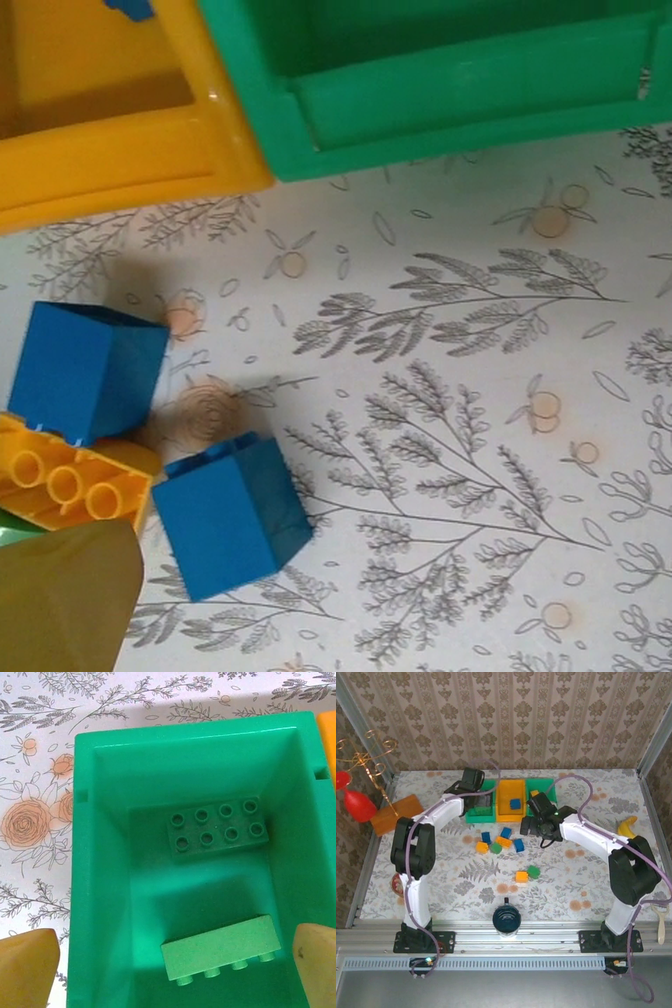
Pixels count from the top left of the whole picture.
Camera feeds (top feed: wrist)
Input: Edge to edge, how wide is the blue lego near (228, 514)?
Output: It measures about 0.043 metres.
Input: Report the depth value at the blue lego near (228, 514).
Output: That's 0.165 metres.
